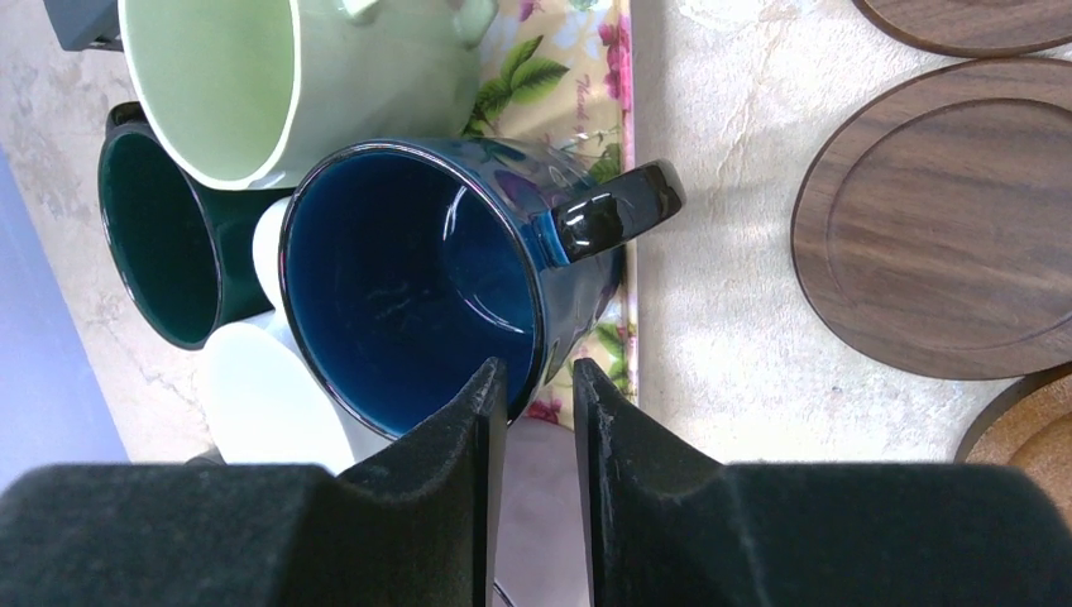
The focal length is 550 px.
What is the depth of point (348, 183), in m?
0.162
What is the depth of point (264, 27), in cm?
20.2
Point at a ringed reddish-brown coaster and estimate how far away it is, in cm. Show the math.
Pixel: (932, 215)
Edges: (931, 73), (931, 376)
Span in pixels = 376 - 73 = 303 px
Real span ≈ 8.7 cm
Distance from the camera = focal length * real span / span in pixels = 550 * 8.7 / 303 = 15.8 cm
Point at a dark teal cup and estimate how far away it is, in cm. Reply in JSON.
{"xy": [180, 226], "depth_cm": 25.0}
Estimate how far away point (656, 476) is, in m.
0.073
